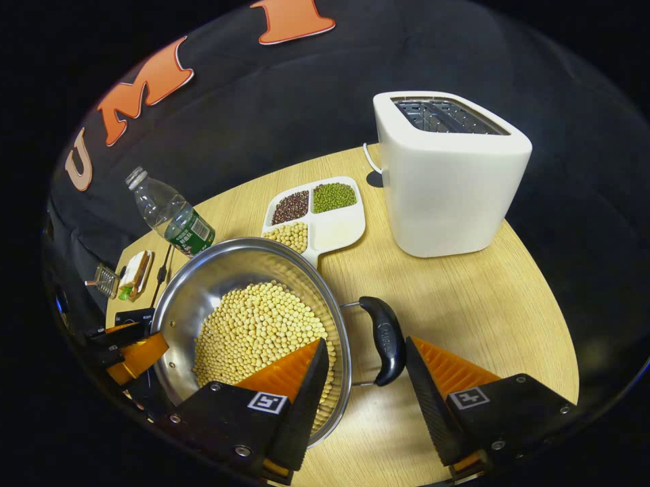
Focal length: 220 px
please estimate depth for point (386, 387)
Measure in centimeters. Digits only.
16.1

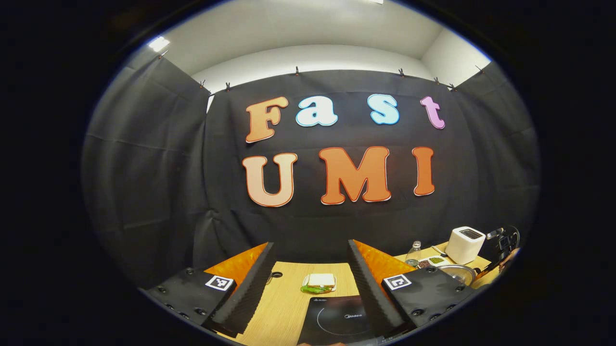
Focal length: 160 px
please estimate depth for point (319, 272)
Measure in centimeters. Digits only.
57.7

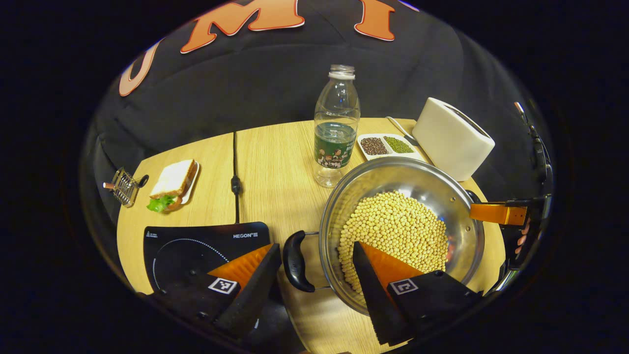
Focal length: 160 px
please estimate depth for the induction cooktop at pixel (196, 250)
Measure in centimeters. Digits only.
15.0

